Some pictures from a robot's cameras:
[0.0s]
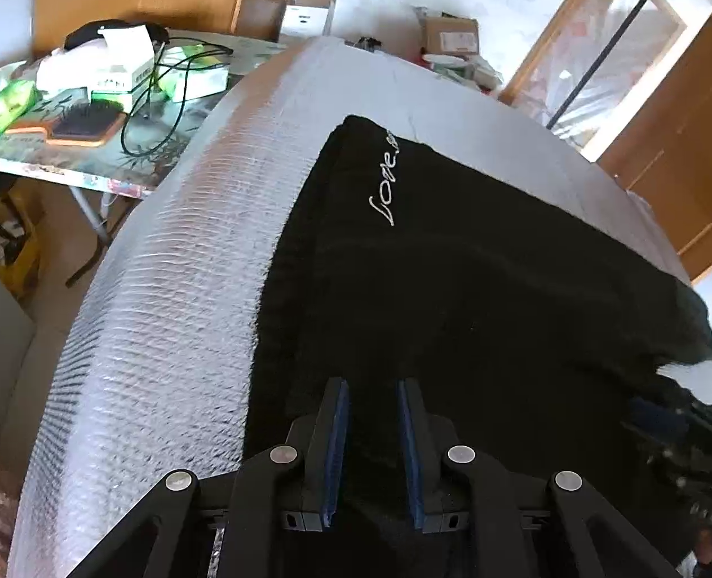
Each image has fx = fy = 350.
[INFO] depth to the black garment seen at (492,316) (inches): 7
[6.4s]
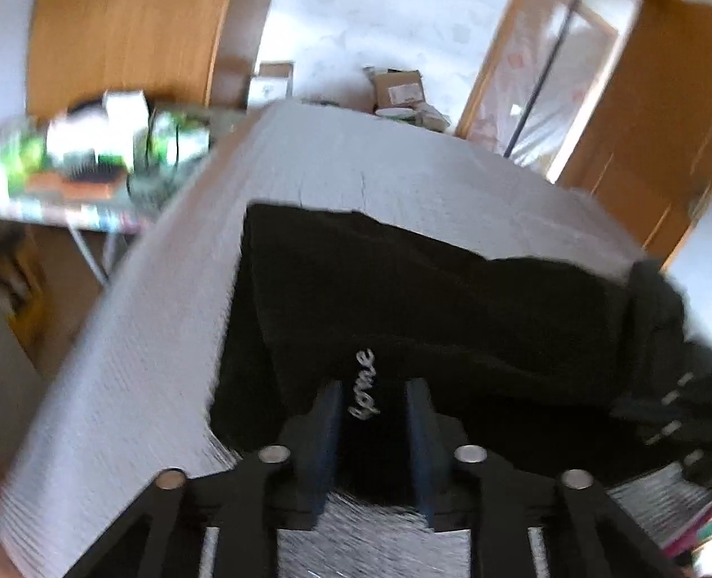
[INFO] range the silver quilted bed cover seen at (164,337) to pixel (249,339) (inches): 2
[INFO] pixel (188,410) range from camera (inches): 6
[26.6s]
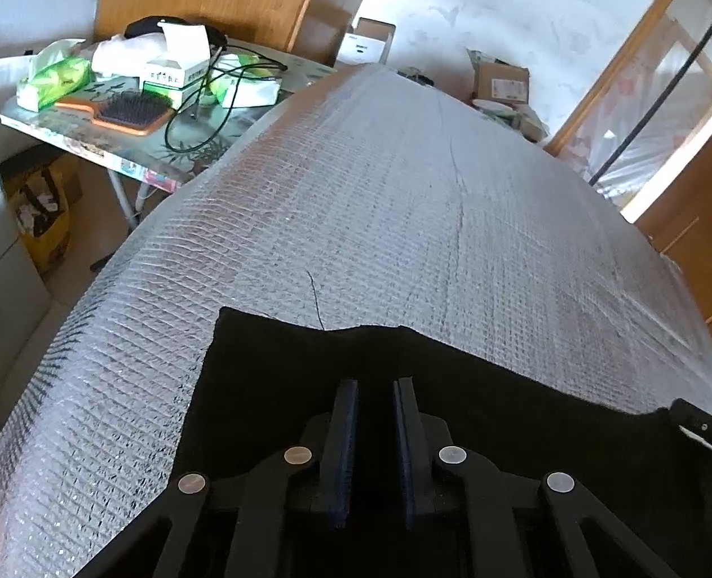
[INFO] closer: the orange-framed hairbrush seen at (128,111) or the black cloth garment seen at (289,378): black cloth garment
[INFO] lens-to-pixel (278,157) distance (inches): 9
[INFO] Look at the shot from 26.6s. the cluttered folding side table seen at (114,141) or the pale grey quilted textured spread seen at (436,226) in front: pale grey quilted textured spread
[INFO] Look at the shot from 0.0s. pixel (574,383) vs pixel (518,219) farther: pixel (518,219)
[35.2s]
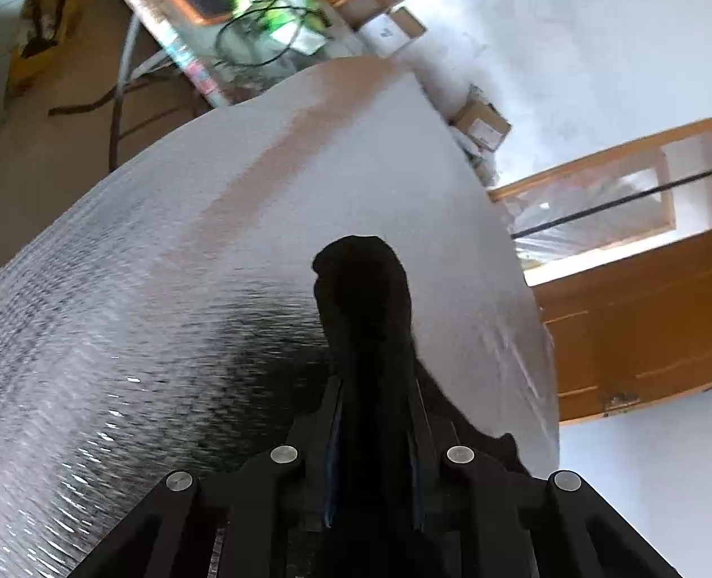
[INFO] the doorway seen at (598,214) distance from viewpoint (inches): 64
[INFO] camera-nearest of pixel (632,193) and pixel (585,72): pixel (585,72)
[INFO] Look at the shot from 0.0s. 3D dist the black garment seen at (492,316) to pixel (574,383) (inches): 3
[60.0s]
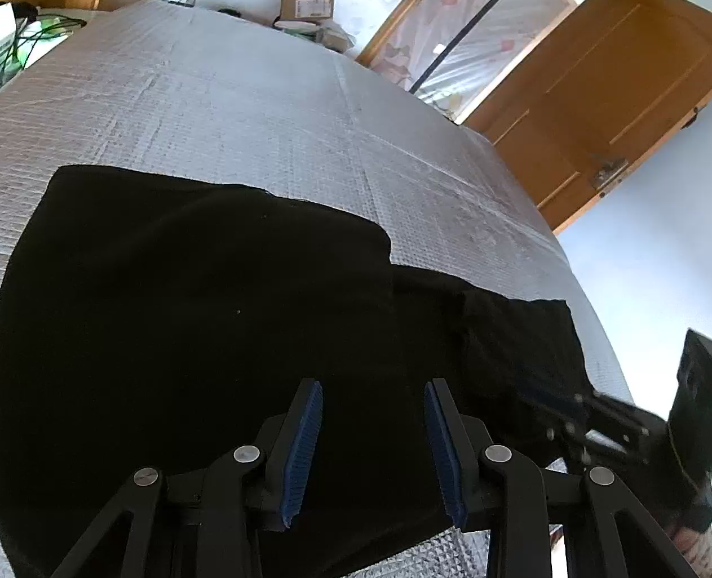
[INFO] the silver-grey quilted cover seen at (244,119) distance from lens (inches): 10
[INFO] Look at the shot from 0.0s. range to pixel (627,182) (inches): 53
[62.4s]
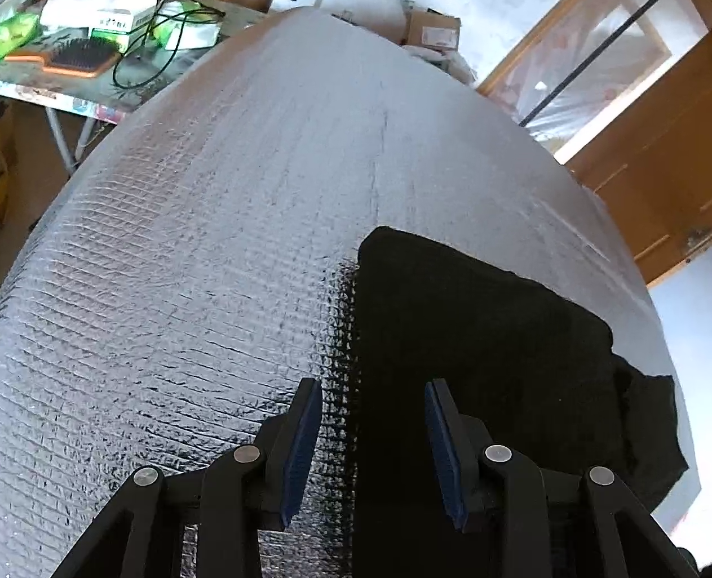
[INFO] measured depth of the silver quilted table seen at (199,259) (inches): 5
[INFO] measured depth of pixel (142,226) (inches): 5
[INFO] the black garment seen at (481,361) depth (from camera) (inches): 6
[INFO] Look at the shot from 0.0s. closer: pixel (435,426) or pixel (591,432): pixel (435,426)
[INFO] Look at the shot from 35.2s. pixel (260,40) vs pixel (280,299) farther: pixel (260,40)
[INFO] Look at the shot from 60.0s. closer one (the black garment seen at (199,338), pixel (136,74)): black garment seen at (199,338)
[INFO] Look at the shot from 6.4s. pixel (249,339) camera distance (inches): 7
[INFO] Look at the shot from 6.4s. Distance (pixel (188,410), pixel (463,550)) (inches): 6
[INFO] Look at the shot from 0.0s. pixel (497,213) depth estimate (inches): 10
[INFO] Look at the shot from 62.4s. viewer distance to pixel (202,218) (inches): 6
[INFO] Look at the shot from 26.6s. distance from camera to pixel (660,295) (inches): 15
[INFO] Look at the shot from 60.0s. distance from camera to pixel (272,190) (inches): 9
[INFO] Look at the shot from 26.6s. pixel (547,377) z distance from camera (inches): 7
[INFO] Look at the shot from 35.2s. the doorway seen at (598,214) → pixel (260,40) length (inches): 76
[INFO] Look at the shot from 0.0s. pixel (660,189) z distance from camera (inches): 43
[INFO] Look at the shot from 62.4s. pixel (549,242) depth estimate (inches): 13
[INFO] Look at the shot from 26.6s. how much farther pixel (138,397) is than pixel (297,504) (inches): 2
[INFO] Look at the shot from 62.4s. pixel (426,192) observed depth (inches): 10
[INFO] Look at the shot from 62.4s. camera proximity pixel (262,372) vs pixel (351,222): pixel (262,372)
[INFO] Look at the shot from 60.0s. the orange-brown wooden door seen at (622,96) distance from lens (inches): 37
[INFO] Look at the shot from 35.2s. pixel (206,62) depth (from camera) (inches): 13
